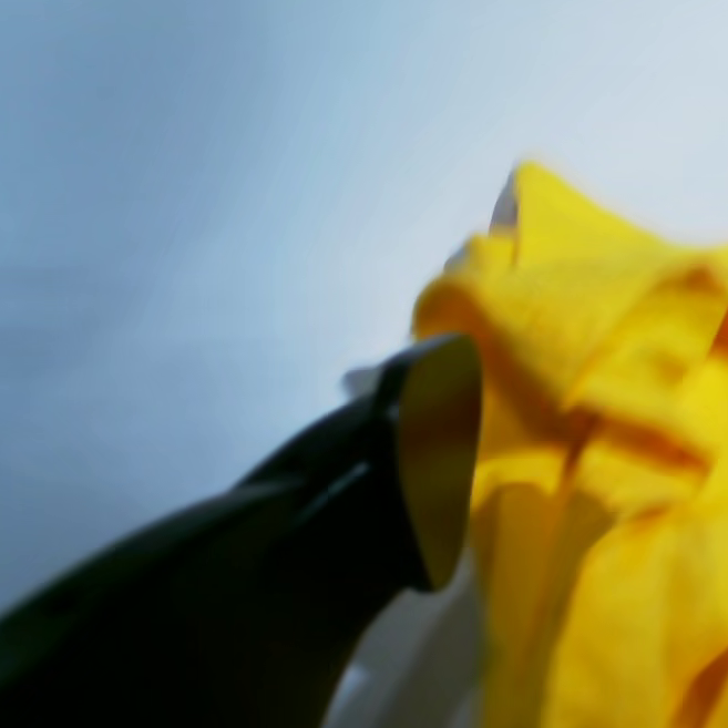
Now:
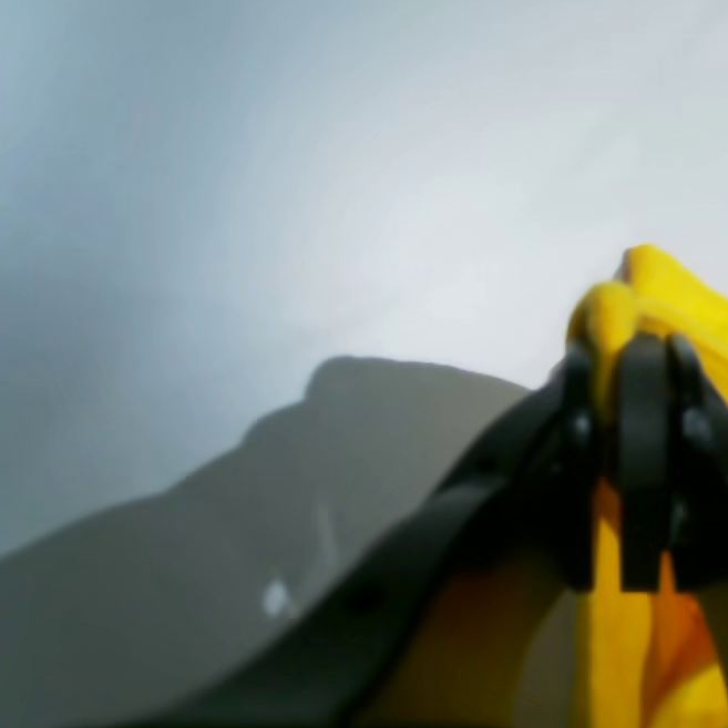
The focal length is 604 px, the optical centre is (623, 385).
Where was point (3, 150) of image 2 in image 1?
out of view
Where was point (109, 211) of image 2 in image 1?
[24, 99]
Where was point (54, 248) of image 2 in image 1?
out of view
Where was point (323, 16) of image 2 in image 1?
out of view
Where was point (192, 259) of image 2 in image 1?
[92, 137]
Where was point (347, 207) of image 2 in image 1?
[228, 104]
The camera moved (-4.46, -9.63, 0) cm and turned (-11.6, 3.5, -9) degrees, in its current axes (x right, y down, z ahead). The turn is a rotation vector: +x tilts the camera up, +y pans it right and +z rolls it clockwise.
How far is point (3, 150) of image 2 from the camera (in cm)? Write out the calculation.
Same point in image 1: out of view, so can't triangulate
Estimated depth ≈ 12.2 cm
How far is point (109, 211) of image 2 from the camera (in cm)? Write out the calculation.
Same point in image 1: (24, 99)
Lens distortion: too large to triangulate
Estimated depth ≈ 13.2 cm
